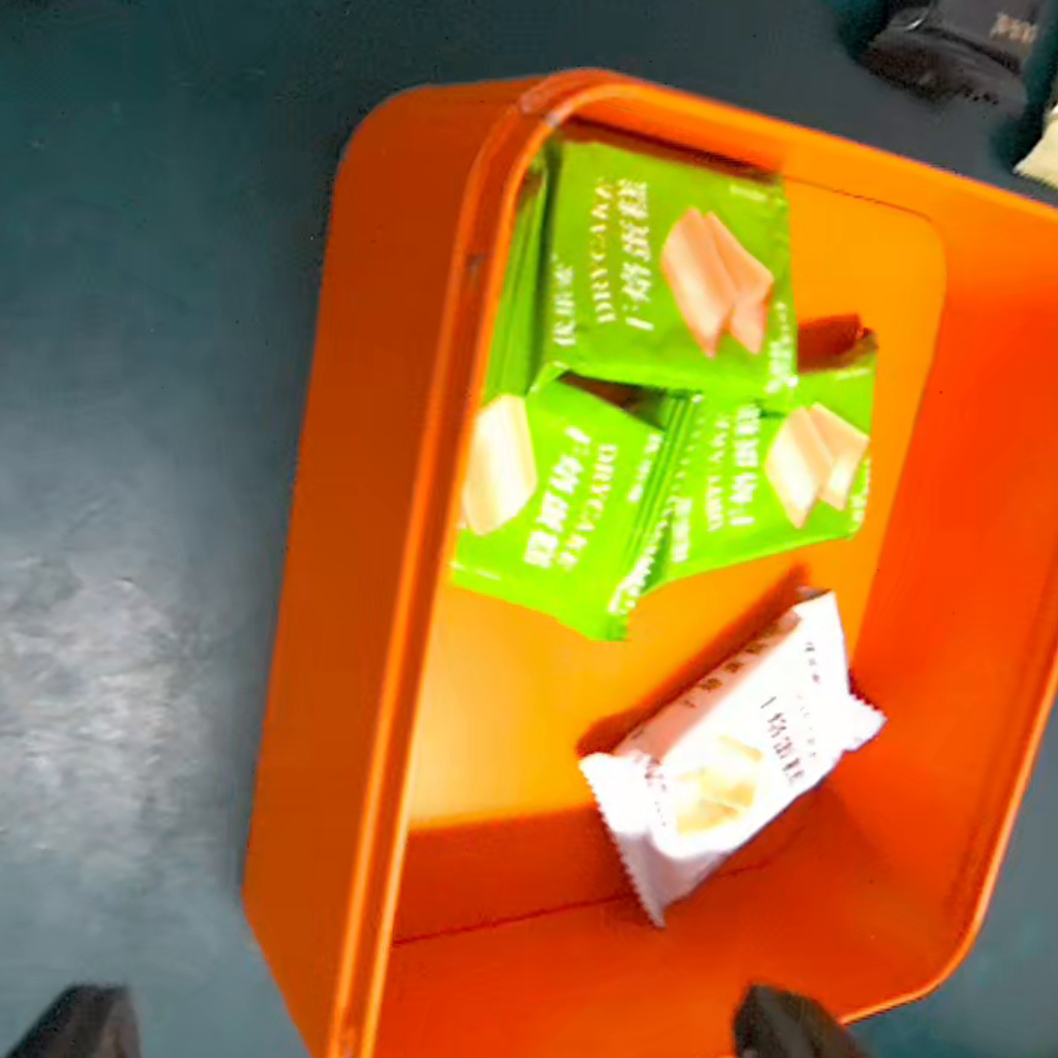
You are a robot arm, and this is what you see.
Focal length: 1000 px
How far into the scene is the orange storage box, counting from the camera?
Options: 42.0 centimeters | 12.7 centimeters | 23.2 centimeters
23.2 centimeters
